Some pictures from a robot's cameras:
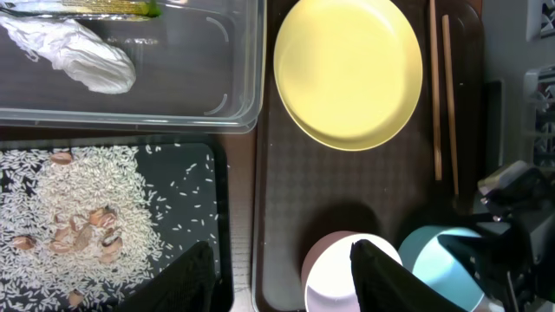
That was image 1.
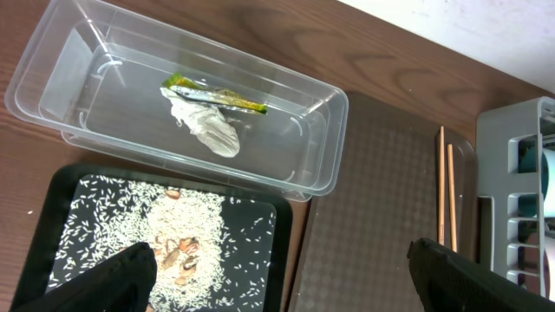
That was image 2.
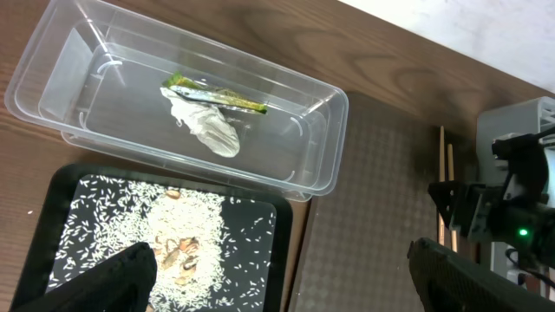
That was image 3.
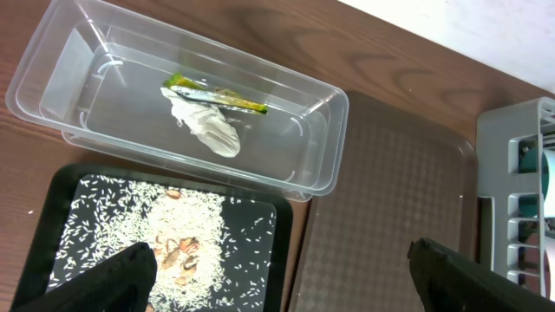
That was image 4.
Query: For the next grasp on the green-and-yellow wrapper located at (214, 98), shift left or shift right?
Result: Left
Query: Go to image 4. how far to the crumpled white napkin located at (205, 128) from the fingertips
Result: 28.7 cm
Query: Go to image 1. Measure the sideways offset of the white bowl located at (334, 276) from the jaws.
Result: Right 6.7 cm
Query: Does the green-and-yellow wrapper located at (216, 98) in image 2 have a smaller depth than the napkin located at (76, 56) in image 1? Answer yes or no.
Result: No
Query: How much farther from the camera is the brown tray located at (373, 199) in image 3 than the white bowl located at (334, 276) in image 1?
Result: 10.2 cm
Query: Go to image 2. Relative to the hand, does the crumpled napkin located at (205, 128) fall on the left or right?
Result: Left
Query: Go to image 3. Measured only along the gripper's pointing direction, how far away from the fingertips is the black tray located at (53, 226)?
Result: 17.2 cm
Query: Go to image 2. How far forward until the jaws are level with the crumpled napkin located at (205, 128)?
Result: 26.5 cm
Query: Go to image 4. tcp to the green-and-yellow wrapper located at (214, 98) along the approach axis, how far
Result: 28.1 cm
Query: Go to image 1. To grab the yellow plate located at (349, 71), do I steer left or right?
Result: Right
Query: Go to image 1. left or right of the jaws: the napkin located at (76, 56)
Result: Left
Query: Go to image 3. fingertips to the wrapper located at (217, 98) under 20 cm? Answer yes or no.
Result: No
